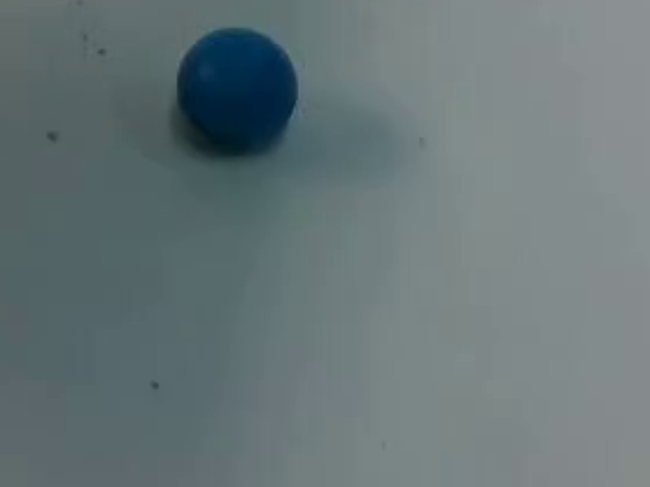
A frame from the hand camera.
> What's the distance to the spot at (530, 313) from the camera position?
46.8 centimeters or so.
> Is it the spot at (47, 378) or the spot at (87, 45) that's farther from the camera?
The spot at (87, 45) is deeper.
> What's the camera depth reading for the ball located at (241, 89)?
I'd say 48.3 centimeters.
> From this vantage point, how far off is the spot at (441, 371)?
About 45.1 centimeters.
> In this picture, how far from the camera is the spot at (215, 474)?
42.3 centimeters, roughly.
